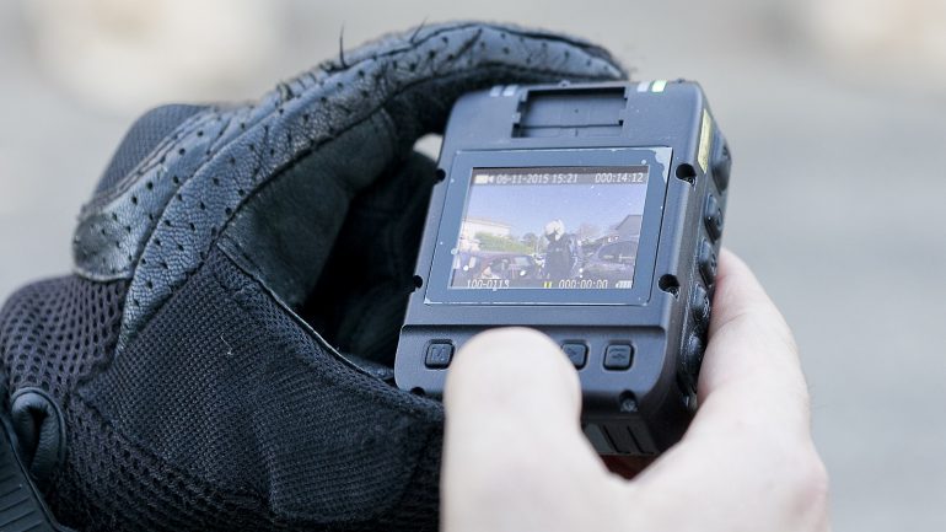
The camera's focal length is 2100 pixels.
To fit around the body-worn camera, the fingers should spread 6.2 centimeters.
